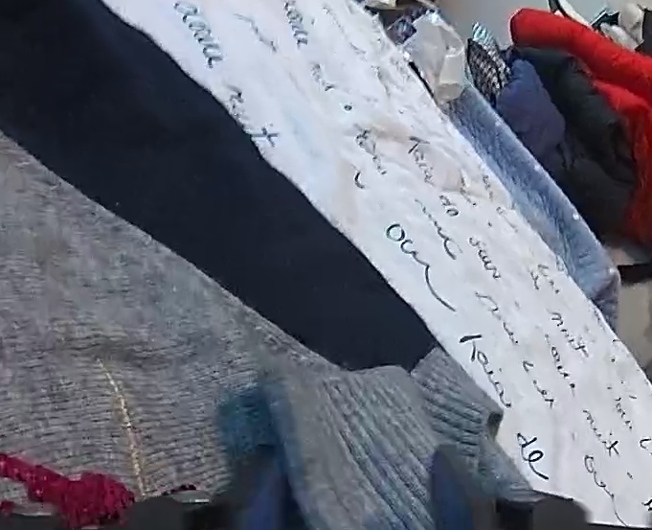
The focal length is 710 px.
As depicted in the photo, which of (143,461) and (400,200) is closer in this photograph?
(143,461)

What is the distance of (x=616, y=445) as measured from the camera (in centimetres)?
40.4

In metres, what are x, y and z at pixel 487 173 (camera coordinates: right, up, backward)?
(0.144, 0.082, -0.628)

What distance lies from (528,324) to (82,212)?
0.30 metres

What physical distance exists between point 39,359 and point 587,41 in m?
1.92

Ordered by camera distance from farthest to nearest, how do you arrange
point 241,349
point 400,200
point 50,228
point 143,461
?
point 400,200 > point 241,349 > point 50,228 > point 143,461

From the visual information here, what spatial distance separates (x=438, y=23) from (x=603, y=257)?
401 mm

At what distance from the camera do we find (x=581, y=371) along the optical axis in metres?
0.44

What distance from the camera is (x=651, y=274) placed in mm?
1853

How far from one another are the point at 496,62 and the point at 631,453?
1.52 m

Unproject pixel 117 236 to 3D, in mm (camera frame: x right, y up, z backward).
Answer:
(-56, 8, -187)

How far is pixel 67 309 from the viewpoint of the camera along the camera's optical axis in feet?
0.51

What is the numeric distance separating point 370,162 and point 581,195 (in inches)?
55.54

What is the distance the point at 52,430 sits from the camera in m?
0.13

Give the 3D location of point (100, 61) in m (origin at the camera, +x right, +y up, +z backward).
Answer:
(-0.067, 0.060, -0.200)

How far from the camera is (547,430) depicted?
318 millimetres

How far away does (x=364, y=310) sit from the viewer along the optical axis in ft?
0.82

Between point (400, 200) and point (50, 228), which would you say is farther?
point (400, 200)

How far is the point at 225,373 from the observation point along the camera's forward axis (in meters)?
0.18

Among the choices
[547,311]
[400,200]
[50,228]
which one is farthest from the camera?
[547,311]

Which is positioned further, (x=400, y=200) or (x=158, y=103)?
(x=400, y=200)

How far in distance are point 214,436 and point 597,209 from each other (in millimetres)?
1702

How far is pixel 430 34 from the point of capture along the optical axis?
0.96 meters
